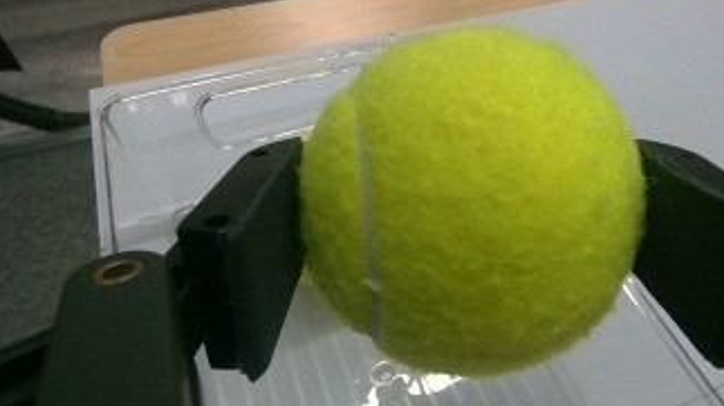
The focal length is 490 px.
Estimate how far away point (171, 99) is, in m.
0.306
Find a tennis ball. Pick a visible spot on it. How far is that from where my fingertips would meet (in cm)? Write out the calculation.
Where the fingertips would meet: pixel (456, 194), depth ≈ 10.8 cm
Tennis ball: pixel (471, 196), depth ≈ 8.1 cm
Forward = object depth − fingertip depth = 8.1 − 10.8 = -2.7 cm
Right of the fingertips ≈ 0.1 cm
Down from the fingertips ≈ 0.1 cm
Straight-line distance = √(forward² + right² + down²) = √((-2.7)² + 0.1² + 0.1²) = 2.7 cm
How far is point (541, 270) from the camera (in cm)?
8.3
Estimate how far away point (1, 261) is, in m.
0.942
